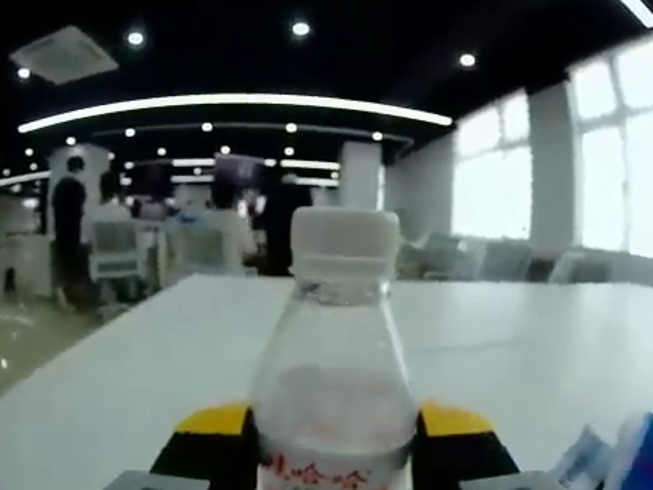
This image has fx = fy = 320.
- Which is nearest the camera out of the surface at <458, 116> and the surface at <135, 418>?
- The surface at <135, 418>
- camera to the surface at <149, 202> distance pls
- 298 cm
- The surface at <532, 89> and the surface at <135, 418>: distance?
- 399 cm
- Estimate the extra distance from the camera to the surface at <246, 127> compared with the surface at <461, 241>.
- 209 cm
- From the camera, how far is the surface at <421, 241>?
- 324 cm
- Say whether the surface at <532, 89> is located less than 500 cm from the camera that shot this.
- Yes
